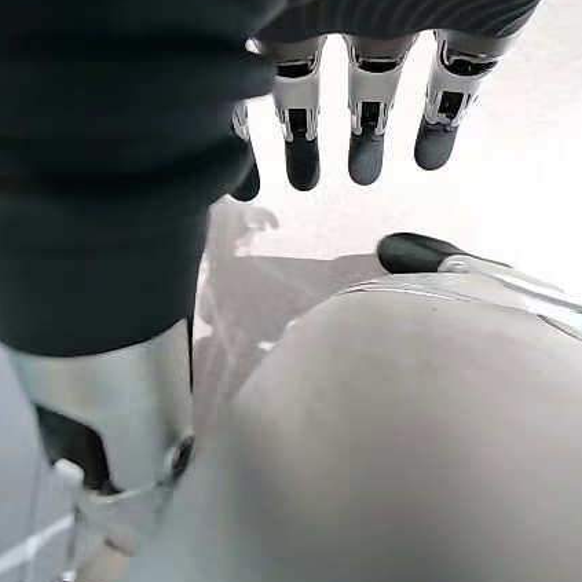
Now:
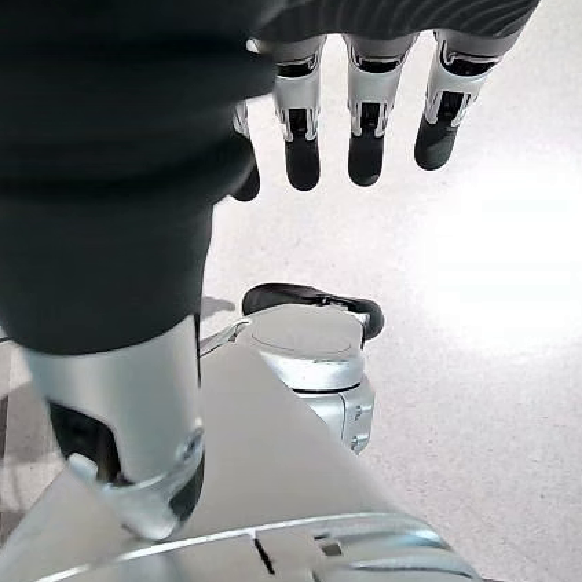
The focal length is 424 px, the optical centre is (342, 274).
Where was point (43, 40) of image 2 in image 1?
on the gripper
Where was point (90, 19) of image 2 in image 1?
on the gripper
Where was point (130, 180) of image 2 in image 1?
on the gripper
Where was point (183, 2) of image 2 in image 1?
on the gripper
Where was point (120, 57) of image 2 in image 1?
on the gripper
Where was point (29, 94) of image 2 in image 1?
on the gripper
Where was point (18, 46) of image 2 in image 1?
on the gripper
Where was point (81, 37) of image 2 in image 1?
on the gripper
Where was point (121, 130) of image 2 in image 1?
on the gripper
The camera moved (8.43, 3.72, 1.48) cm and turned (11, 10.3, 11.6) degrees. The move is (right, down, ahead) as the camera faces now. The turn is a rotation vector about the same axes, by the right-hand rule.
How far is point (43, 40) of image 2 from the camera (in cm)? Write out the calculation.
Same point in image 1: it moves with the camera, so can't triangulate
Depth ≈ 4.1 cm
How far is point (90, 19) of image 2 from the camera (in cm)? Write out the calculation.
Same point in image 1: it moves with the camera, so can't triangulate
Depth ≈ 4.2 cm
